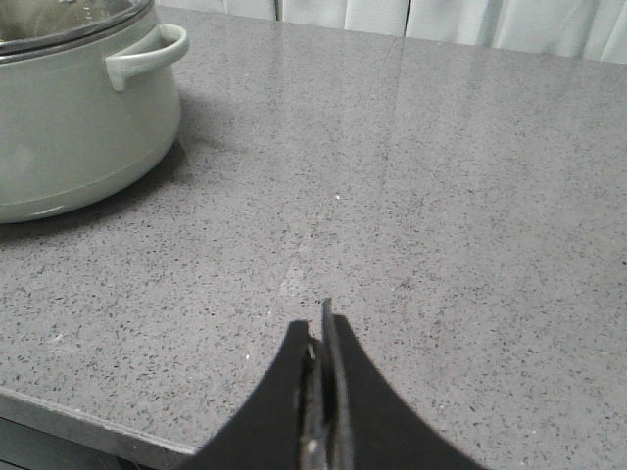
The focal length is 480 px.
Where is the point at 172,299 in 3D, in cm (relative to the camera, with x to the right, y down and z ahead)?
(-9.4, 5.1, 32.9)

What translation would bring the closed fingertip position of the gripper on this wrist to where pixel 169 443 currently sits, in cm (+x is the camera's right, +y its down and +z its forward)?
(-7.7, 8.4, 14.1)

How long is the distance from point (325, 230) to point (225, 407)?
6.36 inches

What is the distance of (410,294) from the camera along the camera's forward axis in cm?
33.7

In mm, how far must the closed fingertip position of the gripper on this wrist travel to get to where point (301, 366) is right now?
28

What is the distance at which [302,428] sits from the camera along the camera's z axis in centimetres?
7.4

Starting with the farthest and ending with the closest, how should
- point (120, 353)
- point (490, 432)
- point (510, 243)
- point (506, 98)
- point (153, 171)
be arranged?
point (506, 98), point (153, 171), point (510, 243), point (120, 353), point (490, 432)

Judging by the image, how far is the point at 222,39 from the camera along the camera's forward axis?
69.1 cm

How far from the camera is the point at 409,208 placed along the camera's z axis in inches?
16.15

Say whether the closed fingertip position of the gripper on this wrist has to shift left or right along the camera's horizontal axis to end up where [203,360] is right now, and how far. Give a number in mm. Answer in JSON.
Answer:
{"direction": "left", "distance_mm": 68}

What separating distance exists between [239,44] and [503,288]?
50.7cm

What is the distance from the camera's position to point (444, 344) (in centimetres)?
30.7

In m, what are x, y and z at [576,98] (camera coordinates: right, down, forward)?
(0.314, -0.148, 0.575)

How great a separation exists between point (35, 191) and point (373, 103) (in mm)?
359

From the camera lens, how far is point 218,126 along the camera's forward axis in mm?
506

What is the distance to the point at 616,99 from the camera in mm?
578

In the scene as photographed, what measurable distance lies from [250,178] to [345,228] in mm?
106

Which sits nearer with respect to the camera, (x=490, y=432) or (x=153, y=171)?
(x=490, y=432)

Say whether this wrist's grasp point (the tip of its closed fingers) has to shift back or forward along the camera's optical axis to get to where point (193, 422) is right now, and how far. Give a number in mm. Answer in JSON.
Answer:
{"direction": "forward", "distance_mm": 148}

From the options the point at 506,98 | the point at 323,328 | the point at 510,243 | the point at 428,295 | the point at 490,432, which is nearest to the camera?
the point at 323,328

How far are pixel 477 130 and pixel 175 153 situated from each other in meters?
0.311

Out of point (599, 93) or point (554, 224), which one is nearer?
point (554, 224)

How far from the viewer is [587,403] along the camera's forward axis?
0.279 meters

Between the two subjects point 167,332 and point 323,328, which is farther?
point 167,332

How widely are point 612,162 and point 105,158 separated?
0.460 metres

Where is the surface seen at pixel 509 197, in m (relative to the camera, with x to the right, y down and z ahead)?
(0.175, -0.023, 0.426)

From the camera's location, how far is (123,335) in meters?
0.306
